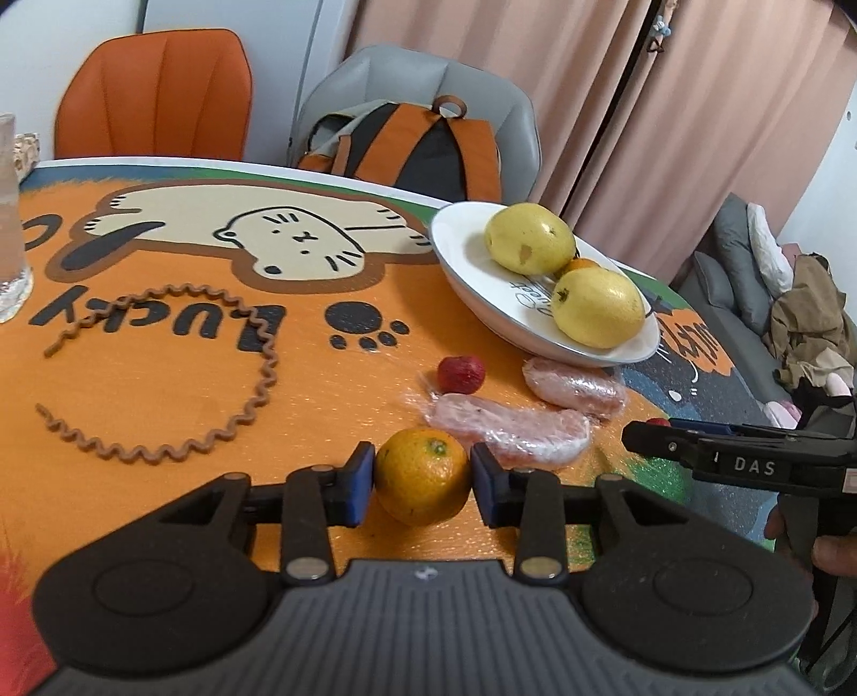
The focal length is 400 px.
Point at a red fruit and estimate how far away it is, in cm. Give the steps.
Pixel: (459, 375)
Opposite edges: (437, 375), (485, 375)
Span in the image = 485 − 437 = 48 px
Actual span ≈ 2.7 cm
Depth = focal length × actual span / span in the image = 400 × 2.7 / 48 = 22.5 cm
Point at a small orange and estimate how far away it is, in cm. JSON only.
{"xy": [421, 467], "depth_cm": 12.3}
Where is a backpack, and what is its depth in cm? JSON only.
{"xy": [415, 148], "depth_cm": 61.4}
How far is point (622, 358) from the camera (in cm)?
25.9
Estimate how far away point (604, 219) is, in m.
1.54
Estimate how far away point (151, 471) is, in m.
0.14
